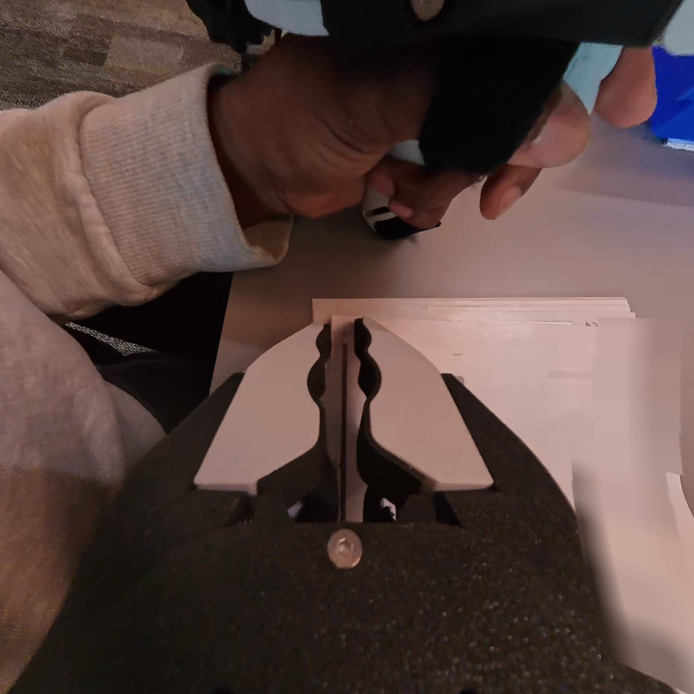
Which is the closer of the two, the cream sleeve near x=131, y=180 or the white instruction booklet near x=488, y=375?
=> the cream sleeve
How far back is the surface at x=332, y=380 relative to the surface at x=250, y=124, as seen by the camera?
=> 4.2 centimetres
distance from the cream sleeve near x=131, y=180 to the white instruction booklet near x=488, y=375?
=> 18.2 centimetres
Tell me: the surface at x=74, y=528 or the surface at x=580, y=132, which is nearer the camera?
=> the surface at x=580, y=132
